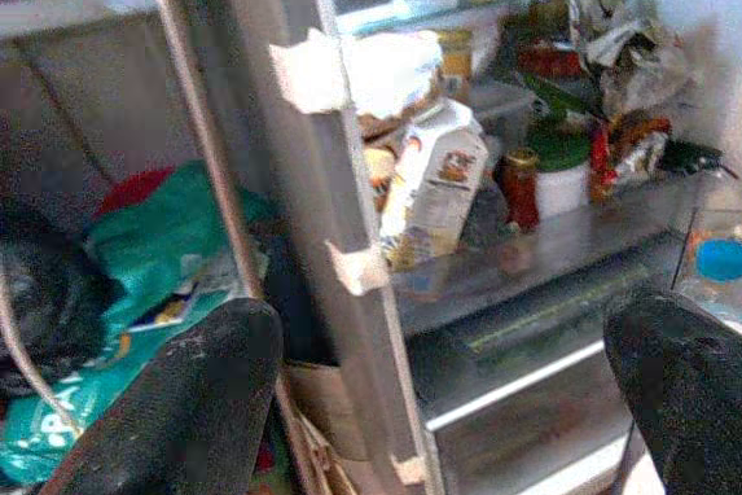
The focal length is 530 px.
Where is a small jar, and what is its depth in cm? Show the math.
Pixel: (519, 175)
Edge pixels: (519, 148), (521, 228)
Size in pixels = √((521 - 519)² + (228 - 148)²) = 80 px
Physical size ≈ 9.8 cm
Depth = focal length · physical size / size in pixels = 530 · 9.8 / 80 = 64.9 cm
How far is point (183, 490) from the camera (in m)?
0.063
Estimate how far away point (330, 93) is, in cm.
32.8
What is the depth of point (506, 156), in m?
0.632
